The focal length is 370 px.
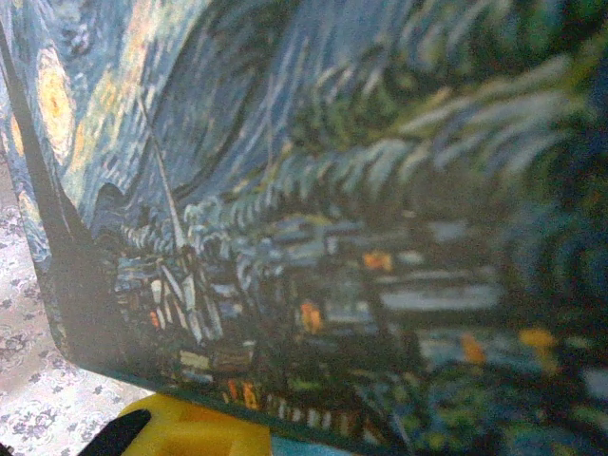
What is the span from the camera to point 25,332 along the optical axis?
543 mm

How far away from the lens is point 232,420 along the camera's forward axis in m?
0.061

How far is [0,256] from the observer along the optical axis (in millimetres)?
555

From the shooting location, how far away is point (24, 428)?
1.674ft

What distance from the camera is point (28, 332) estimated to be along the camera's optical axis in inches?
21.50

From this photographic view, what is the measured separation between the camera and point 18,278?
1.834ft

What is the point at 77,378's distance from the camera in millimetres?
563

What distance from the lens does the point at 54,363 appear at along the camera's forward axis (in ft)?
1.814

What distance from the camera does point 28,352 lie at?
1.768 feet

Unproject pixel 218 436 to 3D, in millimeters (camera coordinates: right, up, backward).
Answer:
(-14, -33, -59)

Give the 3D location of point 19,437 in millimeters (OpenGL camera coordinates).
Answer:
(-392, -286, -505)
